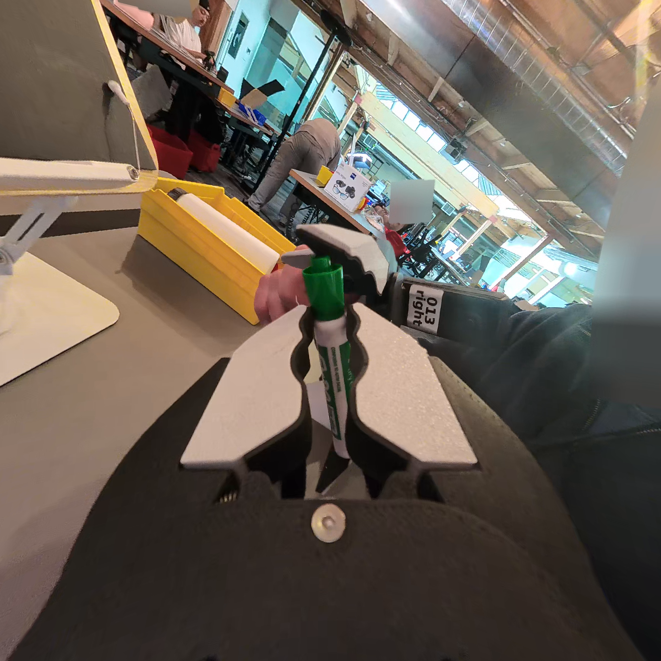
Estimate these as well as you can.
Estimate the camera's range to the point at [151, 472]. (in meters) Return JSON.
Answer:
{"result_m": 0.060}
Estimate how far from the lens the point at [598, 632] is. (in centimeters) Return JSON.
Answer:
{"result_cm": 4.1}
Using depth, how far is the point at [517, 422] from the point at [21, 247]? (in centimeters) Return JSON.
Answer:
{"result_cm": 58.3}
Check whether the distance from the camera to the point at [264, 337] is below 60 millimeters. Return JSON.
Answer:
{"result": false}
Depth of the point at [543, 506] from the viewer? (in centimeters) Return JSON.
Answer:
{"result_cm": 5.5}
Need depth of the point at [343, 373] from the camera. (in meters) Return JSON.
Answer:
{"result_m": 0.142}
